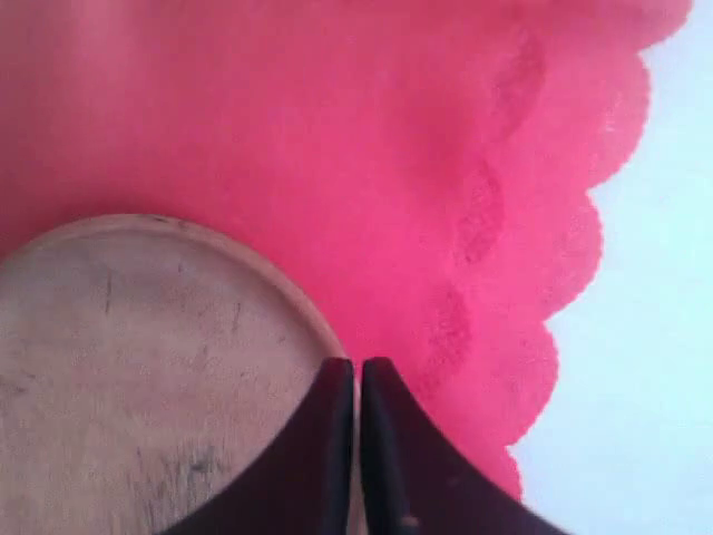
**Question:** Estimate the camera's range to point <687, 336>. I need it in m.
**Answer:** 0.152

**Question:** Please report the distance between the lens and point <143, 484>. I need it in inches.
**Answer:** 7.1

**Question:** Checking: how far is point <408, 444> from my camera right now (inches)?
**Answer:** 3.2

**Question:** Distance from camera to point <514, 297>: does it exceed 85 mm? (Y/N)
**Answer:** Y.

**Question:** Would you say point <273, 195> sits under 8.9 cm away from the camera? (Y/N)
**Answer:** N.

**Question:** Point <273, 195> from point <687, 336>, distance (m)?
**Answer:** 0.124

